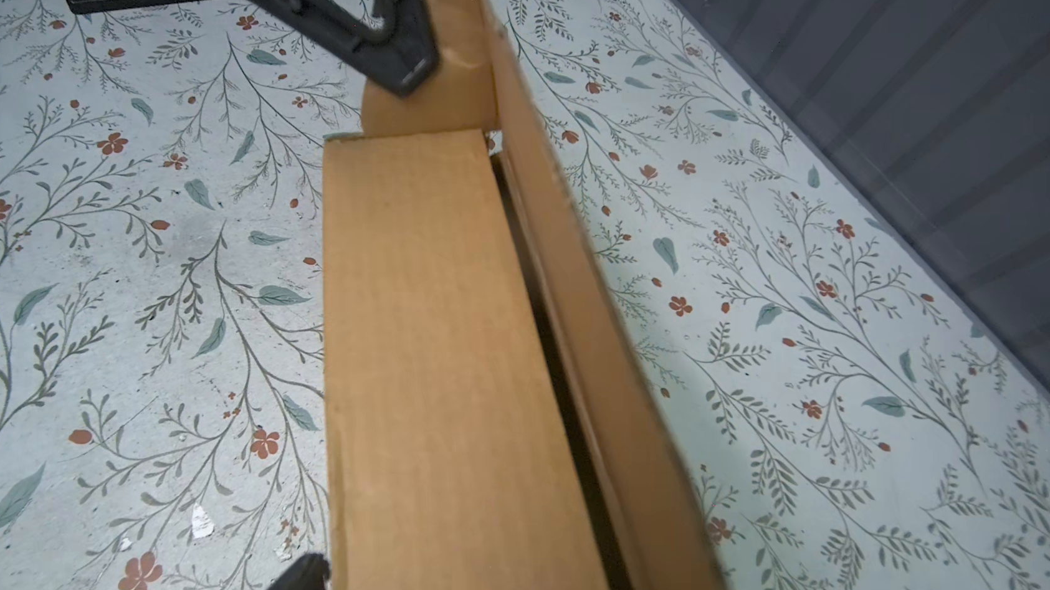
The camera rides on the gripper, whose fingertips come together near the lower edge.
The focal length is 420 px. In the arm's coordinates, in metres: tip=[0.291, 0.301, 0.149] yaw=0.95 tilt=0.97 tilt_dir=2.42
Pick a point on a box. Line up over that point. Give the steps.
Box: pixel (538, 524)
Going straight down, the gripper lands at: (484, 576)
Gap right in the picture ≈ 0.006 m
Gap up in the picture ≈ 0.008 m
Picture right, in the arm's axes = (cos(yaw), sin(yaw)) = (cos(0.95), sin(0.95)) = (0.582, 0.813)
Picture up, in the arm's axes = (-sin(yaw), cos(yaw)) = (-0.813, 0.582)
Move = gap right × picture right + gap up × picture up = 0.006 × (0.582, 0.813) + 0.008 × (-0.813, 0.582) = (-0.003, 0.010) m
New position = tip + move = (0.291, 0.301) + (-0.003, 0.010) = (0.288, 0.311) m
Distance to move = √((-0.003)² + 0.010²) = 0.010 m
Lined up already (within 0.02 m)? 0.010 < 0.02, so yes
